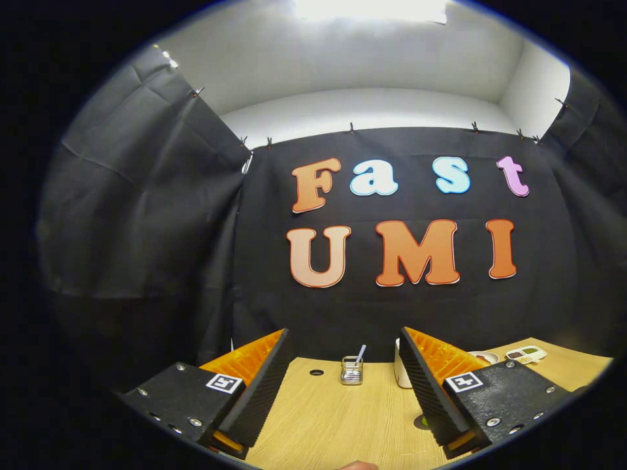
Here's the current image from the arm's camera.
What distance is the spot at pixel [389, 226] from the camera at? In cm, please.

82.0cm

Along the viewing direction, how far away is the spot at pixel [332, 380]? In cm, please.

55.6cm

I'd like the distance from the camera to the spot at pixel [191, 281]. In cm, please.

81.0cm

